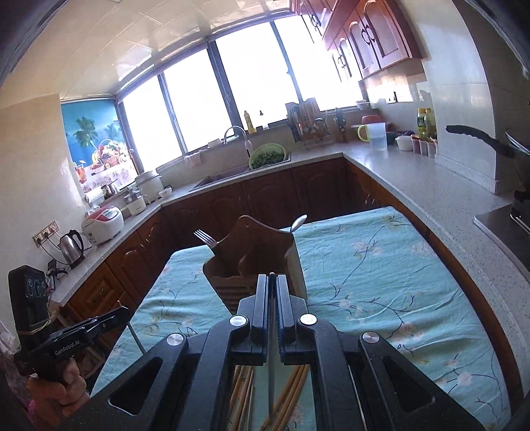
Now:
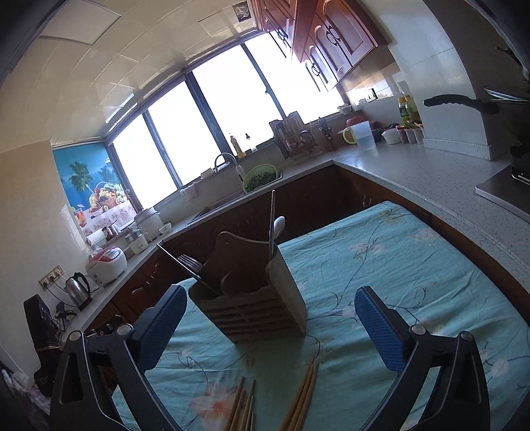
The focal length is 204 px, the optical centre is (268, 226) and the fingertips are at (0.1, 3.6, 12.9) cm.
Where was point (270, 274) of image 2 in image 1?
[287, 262]
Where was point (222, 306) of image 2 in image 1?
[234, 285]
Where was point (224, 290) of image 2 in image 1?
[240, 270]
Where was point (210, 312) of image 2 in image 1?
[220, 288]
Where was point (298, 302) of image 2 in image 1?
[303, 288]
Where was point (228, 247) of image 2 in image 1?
[247, 230]
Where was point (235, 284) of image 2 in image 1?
[248, 266]
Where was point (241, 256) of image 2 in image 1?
[259, 240]
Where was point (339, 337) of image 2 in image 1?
[334, 325]
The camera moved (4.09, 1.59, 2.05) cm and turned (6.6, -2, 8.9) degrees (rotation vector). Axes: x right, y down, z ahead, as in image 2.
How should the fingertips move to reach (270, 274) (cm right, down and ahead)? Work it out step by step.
In image 1: (287, 262)
Lens distortion: small
With the camera's turn undone = (287, 262) rotated by (-6.6, 2, -8.9) degrees = (302, 283)
Disparity in x = 302 - 270 = 32 px
Pixels from centre = 302 - 268 = 34 px
Depth = (focal length * move right - pixels from centre * move ahead) / disparity = (204 * 4.09 - 34 * 2.05) / 32 = (834.36 - 69.7) / 32 = 764.66 / 32 = 23.9 cm
Right of the camera ≈ 0.1 cm
Down from the camera ≈ 5.7 cm
Offset = (right, down, depth) - fingertips = (0.1, 5.7, 23.9) - (0.1, 3.6, 12.9) = (0.0, 2.1, 11.0) cm
Between the fingers? no
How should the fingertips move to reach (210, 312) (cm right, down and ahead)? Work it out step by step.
In image 1: (220, 288)
Lens distortion: too large to triangulate
Depth by eye ≈ 28.2 cm
Right of the camera ≈ -8.9 cm
Down from the camera ≈ 13.0 cm
Offset = (right, down, depth) - fingertips = (-8.9, 13.0, 28.2) - (0.1, 3.6, 12.9) = (-9.0, 9.4, 15.3) cm
Between the fingers? no
